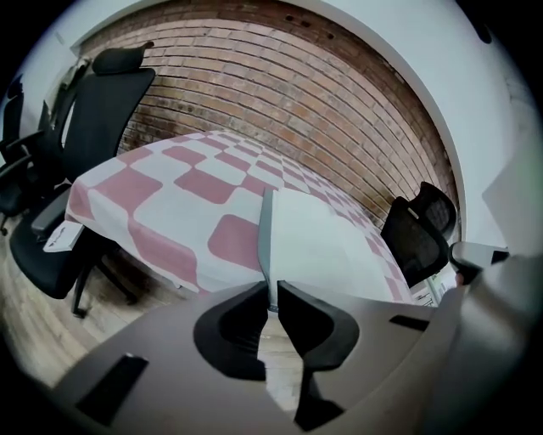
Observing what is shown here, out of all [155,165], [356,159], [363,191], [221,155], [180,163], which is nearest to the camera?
[155,165]

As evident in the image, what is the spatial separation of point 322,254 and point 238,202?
5.27 inches

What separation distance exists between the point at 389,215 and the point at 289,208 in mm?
852

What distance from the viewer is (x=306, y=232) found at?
0.164 m

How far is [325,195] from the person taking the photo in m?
0.417

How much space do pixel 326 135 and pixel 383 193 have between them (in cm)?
50.1

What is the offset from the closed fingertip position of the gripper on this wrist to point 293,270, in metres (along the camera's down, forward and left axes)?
(0.002, 0.020, -0.016)

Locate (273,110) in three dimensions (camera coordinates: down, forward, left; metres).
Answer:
(-0.473, 0.460, -0.014)

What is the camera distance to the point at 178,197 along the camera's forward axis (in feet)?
0.450

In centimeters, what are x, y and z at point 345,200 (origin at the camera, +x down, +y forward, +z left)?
(-8.6, 54.2, -34.8)

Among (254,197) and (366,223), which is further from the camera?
(366,223)

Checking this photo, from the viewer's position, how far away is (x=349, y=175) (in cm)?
60.0

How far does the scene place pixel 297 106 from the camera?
441 millimetres

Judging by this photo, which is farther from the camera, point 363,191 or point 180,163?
point 363,191

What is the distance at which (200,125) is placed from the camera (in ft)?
1.671

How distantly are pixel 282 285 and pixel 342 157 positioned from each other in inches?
26.59

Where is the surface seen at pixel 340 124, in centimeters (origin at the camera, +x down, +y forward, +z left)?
(-42.6, 46.0, -31.6)

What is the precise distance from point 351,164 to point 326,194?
0.312 metres

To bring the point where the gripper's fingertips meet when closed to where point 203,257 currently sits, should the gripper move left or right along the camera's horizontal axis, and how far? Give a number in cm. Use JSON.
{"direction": "left", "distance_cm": 6.9}

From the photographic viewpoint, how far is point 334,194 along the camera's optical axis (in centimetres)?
50.7

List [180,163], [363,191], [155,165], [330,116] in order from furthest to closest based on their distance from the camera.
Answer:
[363,191] > [330,116] > [180,163] > [155,165]

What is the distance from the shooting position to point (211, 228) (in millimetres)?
132

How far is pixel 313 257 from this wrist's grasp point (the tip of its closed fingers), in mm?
54

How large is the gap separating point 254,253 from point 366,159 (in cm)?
73.1

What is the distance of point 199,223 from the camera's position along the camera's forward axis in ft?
0.423

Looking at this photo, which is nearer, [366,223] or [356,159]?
[366,223]
